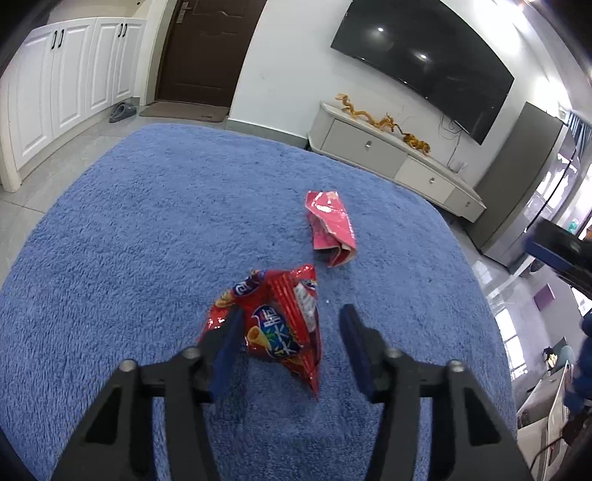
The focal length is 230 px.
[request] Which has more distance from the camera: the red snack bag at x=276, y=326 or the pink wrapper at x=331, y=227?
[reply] pink wrapper
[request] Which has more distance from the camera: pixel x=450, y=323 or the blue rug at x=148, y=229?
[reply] pixel x=450, y=323
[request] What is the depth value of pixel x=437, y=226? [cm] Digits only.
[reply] 36
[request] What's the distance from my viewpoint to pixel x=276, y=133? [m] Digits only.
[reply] 1.55
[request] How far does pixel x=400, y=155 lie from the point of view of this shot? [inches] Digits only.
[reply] 53
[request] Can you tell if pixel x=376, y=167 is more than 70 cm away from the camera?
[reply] yes
